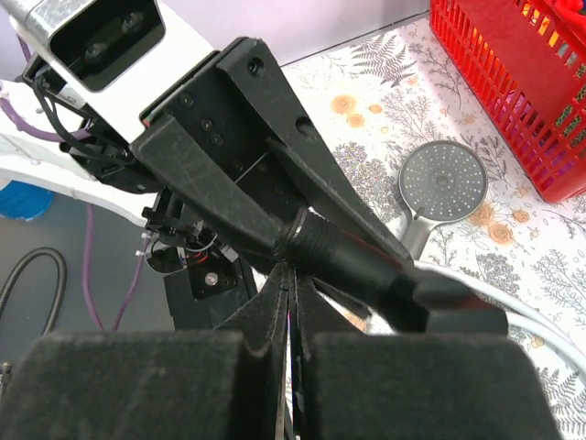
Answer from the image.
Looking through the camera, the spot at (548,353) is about 43.1 cm away.
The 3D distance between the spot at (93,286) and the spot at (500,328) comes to 62.1 cm.
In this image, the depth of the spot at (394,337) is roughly 3.4 cm.
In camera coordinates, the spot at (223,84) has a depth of 16.0 cm.
